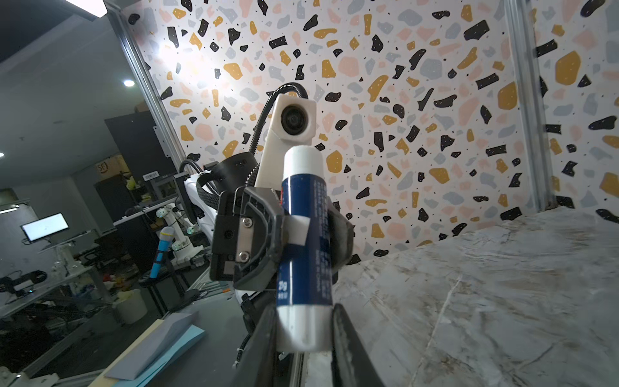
Straight-line distance, gripper fingertips to the blue-and-white plastic glue stick at x=304, y=276 (metres)?
=> 0.018
